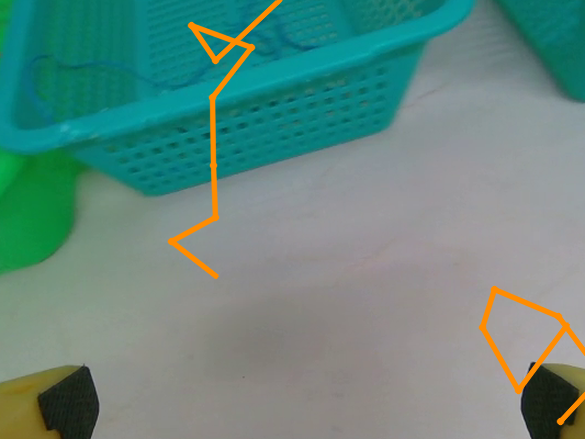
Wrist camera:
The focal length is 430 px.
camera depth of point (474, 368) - 22 cm.
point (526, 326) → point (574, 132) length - 14 cm.
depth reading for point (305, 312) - 25 cm.
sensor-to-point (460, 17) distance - 20 cm.
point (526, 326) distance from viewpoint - 22 cm.
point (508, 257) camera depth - 24 cm.
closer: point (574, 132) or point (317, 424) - Point (317, 424).
